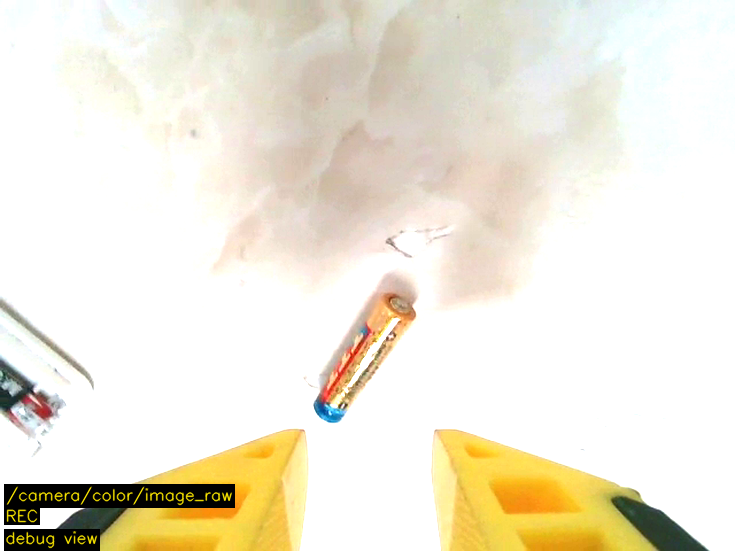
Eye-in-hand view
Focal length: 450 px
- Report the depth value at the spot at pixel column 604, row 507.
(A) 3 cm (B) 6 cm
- B
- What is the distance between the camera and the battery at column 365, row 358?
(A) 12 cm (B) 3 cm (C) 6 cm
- A
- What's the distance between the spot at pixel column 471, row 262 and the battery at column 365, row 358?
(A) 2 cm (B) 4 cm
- B
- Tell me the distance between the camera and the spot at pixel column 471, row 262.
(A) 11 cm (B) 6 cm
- A
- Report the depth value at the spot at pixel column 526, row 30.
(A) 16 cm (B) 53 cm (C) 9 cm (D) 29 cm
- C
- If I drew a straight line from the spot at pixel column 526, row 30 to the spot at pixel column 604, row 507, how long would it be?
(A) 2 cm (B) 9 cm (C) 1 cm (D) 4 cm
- B
